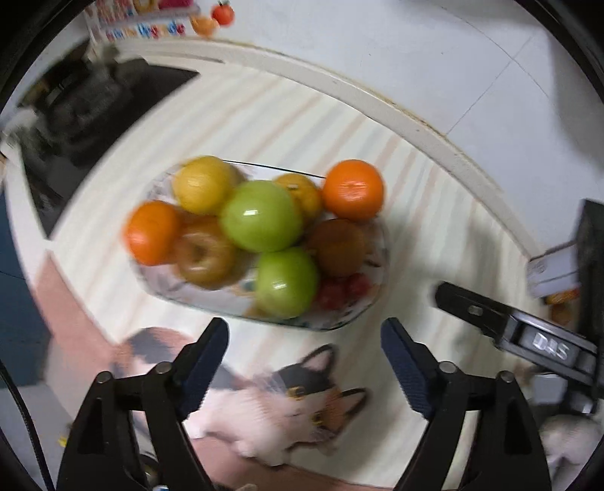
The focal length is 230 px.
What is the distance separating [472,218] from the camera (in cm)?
30.5

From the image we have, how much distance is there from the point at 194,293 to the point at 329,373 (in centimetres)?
16.0

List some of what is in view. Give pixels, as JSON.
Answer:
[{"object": "glass bowl", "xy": [379, 264]}]

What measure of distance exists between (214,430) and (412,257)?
0.31m

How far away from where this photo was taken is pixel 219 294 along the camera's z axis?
0.698 feet

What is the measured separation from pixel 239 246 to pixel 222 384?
14.4cm

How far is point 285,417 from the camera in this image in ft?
0.67

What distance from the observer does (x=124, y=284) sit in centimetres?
21.0

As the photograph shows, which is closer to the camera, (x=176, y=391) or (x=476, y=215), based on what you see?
(x=176, y=391)

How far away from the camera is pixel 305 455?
0.19 metres

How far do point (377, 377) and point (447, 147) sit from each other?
0.34 meters

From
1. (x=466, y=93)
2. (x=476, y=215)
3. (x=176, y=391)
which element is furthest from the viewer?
(x=476, y=215)

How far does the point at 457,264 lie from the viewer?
0.28m

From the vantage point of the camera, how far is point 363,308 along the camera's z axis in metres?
0.21

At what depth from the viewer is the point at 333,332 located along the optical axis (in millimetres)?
233

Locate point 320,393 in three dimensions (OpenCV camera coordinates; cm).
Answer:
(1.8, 14.5, 21.5)

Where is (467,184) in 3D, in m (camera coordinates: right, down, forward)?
(0.281, -0.125, 0.310)

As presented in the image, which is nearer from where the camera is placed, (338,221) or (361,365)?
(338,221)
